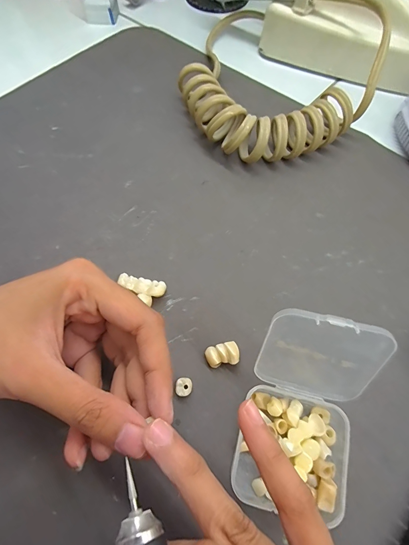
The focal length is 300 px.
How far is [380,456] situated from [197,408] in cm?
10.7

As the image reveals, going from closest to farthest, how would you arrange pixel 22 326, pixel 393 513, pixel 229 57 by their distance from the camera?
pixel 22 326, pixel 393 513, pixel 229 57

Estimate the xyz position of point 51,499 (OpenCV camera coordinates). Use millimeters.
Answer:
(-80, 119, 159)

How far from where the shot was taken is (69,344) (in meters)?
0.164

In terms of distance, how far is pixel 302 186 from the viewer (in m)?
0.246

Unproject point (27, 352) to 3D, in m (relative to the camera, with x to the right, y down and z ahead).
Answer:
(-0.075, 0.034, 0.128)

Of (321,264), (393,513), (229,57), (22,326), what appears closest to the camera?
(22,326)

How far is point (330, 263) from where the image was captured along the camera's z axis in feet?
0.729

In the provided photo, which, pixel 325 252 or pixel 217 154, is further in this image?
pixel 217 154

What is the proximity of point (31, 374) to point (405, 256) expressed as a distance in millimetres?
247

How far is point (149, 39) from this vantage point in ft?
1.088

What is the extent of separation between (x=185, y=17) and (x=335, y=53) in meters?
0.206

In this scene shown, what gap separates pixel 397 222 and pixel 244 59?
0.238 meters

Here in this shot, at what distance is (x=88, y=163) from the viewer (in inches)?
10.17

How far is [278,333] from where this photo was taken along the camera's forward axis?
149 millimetres

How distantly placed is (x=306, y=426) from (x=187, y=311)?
9.5cm

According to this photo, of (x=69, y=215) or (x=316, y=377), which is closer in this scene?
(x=316, y=377)

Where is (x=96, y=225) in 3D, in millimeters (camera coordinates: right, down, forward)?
(-83, -36, 233)

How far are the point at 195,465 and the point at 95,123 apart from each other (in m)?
0.280

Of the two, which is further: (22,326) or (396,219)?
(396,219)

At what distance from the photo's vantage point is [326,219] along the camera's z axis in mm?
234

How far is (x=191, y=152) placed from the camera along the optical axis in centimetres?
26.7

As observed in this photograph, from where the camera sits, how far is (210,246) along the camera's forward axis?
0.226 meters
